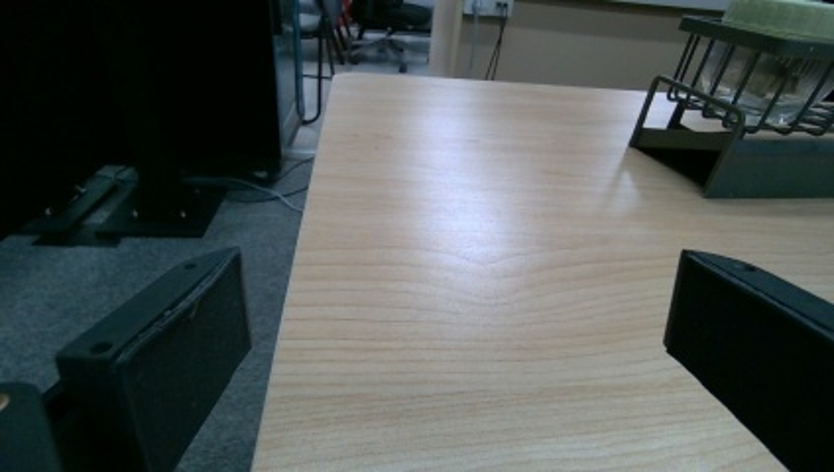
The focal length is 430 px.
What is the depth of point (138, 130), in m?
1.153
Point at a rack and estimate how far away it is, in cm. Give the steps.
Pixel: (760, 156)
Edge pixels: (731, 26), (731, 197)
Span in pixels = 197 - 26 = 171 px
Real span: about 11.2 cm
Distance = focal length * real span / span in pixels = 430 * 11.2 / 171 = 28.2 cm
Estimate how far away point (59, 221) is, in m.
1.215
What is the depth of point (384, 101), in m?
0.414
